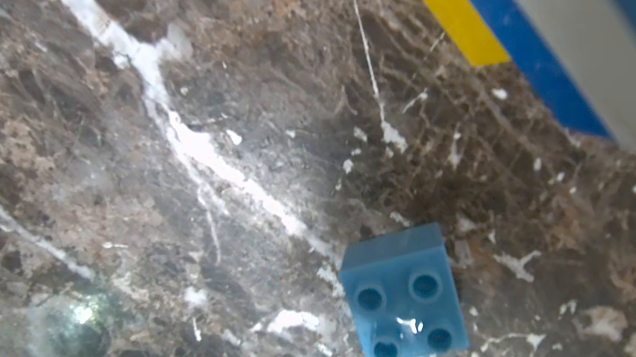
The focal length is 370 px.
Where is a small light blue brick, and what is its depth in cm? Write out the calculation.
Location: (404, 294)
Edge pixels: (350, 311), (455, 284)
Size in the image = sqrt((455 - 350)^2 + (311 - 284)^2) = 108 px
Actual size ≈ 3.1 cm
Depth = focal length * actual size / size in the image = 370 * 3.1 / 108 = 10.6 cm
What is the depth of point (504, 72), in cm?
10.8
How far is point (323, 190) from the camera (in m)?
0.12
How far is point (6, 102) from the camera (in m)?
0.13
